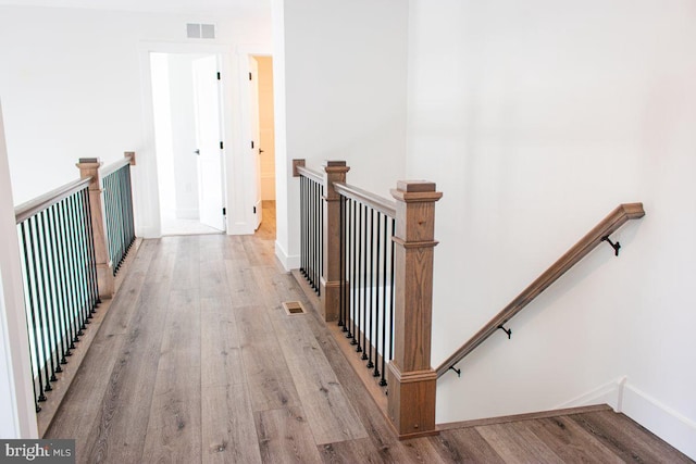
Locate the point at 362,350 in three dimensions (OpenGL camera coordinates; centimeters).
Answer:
(8, -68, -324)

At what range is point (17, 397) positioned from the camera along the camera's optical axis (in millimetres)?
1739

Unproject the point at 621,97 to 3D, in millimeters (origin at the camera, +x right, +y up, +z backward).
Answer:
(1326, 654, -2736)

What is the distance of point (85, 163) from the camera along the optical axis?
400 cm

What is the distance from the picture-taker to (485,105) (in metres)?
3.97

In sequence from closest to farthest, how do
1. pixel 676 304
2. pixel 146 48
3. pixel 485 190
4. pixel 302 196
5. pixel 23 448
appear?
pixel 23 448 < pixel 676 304 < pixel 485 190 < pixel 302 196 < pixel 146 48

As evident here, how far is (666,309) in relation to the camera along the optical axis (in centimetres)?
248

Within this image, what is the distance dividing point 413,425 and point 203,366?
4.08ft

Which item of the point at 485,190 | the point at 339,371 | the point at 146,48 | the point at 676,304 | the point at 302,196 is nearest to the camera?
the point at 676,304

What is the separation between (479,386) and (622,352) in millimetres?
1462

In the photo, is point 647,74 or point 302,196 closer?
point 647,74

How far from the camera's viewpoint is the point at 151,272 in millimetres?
4949

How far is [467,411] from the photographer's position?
418cm

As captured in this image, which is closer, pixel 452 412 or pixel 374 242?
pixel 452 412

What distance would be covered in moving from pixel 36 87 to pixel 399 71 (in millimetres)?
3858

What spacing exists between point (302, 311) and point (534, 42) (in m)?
2.29

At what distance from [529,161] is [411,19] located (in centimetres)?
219

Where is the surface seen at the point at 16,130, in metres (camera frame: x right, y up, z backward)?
(-3.54, 1.08, -6.04)

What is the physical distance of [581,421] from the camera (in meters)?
2.50

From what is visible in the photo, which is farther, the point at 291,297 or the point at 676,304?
the point at 291,297

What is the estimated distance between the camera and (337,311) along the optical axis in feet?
12.3

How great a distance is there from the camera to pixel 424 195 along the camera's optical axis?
219 cm

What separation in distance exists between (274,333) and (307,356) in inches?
16.7
